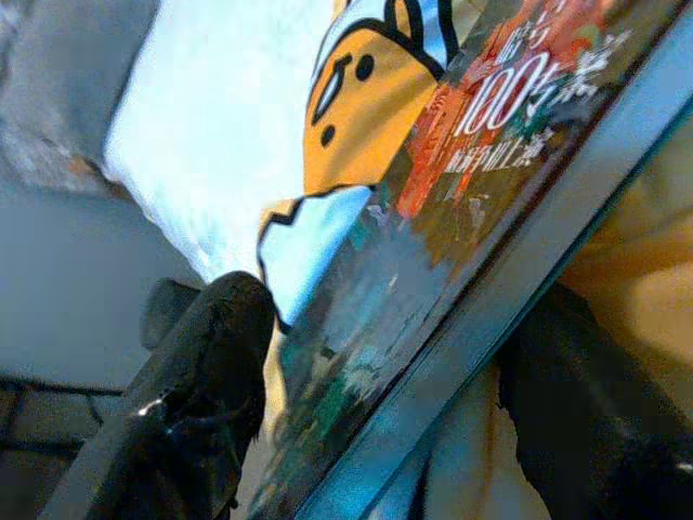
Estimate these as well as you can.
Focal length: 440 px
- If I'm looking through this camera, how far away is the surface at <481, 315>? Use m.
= 0.068
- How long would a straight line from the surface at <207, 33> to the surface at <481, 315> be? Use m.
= 0.696
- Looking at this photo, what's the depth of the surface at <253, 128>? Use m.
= 0.398
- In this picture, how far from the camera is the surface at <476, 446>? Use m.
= 0.093
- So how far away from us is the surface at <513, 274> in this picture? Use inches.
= 2.6
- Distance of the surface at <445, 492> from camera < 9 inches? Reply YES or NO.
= YES
